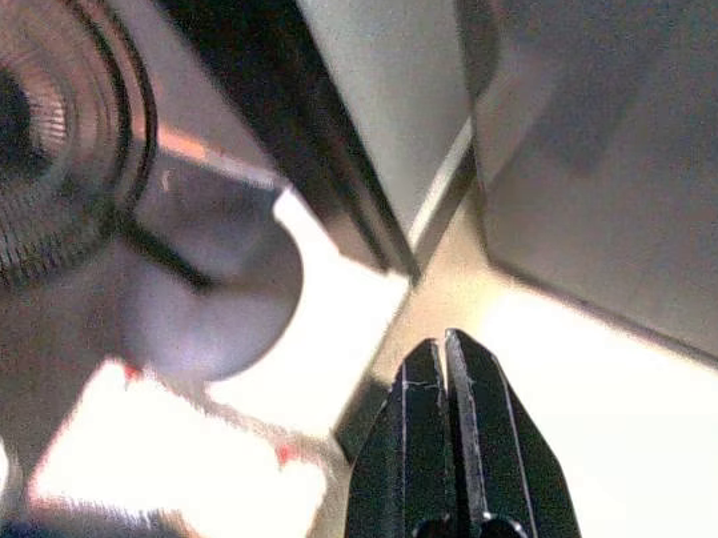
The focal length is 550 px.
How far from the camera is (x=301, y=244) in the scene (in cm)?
88.3

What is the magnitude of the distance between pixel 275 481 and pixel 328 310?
29.0cm

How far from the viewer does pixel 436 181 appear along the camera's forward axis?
790mm

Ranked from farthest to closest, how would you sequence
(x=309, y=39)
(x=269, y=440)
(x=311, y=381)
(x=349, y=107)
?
1. (x=311, y=381)
2. (x=269, y=440)
3. (x=349, y=107)
4. (x=309, y=39)

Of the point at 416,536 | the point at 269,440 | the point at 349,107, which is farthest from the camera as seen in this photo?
the point at 269,440

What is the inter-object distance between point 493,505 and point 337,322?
0.759 meters

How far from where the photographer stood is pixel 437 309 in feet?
3.064

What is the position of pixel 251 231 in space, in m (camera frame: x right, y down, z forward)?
(-0.177, -0.062, 0.899)

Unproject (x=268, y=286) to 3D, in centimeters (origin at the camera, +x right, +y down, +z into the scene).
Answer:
(-14.3, 2.9, 86.3)

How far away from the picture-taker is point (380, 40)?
0.544 metres

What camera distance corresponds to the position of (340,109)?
20.78 inches

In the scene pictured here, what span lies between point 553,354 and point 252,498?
51.4 centimetres

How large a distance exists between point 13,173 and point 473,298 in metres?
0.674

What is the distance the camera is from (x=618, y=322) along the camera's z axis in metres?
0.831

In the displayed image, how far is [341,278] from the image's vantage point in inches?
33.34

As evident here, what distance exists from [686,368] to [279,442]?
611 mm

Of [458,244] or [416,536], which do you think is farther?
[458,244]

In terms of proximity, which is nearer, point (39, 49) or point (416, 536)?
point (416, 536)

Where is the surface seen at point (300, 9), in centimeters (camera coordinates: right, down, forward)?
(-4.6, -20.4, 43.3)

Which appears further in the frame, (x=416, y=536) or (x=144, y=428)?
(x=144, y=428)

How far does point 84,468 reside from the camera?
0.621m

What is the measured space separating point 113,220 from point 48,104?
0.123 m

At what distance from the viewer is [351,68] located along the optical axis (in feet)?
1.708
